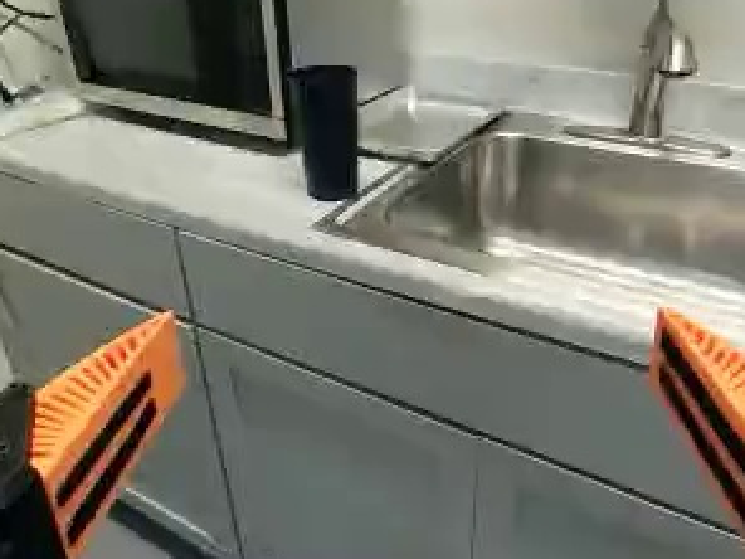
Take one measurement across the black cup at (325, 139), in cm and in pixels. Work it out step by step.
Actual size: about 16.2 cm
Edges: (322, 66), (329, 199)
Size in the image = sqrt((329 - 322)^2 + (199 - 66)^2) = 133 px
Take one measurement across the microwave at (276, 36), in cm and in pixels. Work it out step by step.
Actual size: about 56.2 cm
Edges: (67, 38), (402, 35)
Size in the image = sqrt((402 - 67)^2 + (38 - 35)^2) = 335 px
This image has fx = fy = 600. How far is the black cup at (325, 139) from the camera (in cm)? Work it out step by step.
Distance from the camera = focal length * actual size / size in the image = 600 * 16.2 / 133 = 73.1 cm
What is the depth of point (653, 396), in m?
0.53
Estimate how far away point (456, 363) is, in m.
0.63
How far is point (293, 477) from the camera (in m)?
0.84
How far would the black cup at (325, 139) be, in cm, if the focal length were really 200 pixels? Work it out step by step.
Distance from the camera = focal length * actual size / size in the image = 200 * 16.2 / 133 = 24.4 cm
